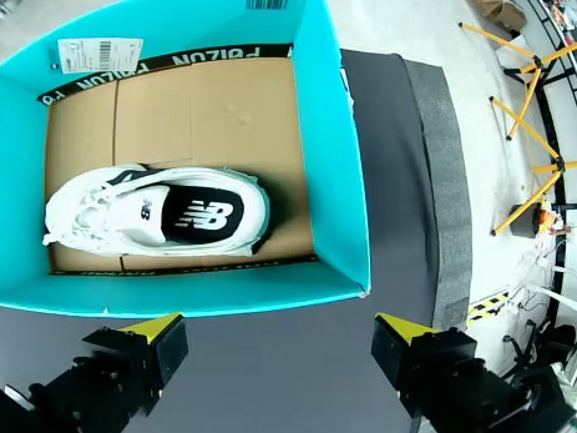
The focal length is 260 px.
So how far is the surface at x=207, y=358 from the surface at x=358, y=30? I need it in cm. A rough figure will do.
158
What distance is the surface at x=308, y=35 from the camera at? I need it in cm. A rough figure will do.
23
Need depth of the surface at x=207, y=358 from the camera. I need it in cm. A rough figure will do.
31
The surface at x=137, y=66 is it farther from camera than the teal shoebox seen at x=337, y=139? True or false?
True.
